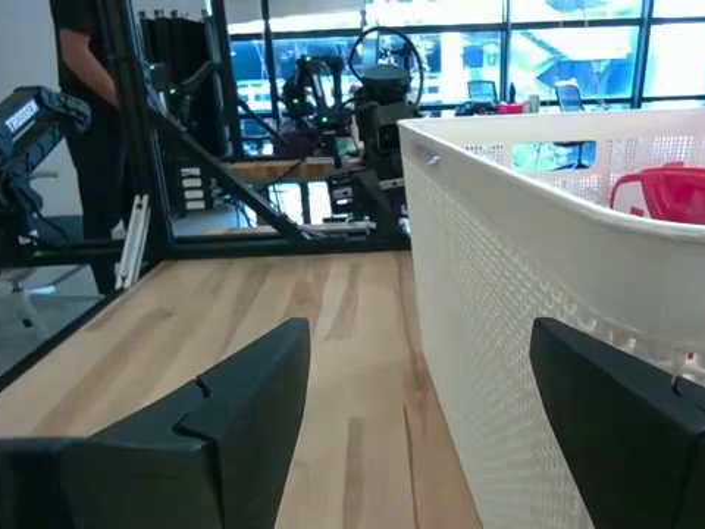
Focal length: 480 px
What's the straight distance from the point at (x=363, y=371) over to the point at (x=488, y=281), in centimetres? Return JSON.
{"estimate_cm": 27.3}
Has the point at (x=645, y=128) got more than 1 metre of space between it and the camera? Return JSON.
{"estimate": false}
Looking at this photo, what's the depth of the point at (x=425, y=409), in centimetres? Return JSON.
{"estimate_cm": 37.9}
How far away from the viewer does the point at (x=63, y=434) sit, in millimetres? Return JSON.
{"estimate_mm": 387}
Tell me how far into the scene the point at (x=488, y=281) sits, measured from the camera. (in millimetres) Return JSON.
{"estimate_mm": 187}
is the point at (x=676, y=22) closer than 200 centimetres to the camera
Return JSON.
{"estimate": false}
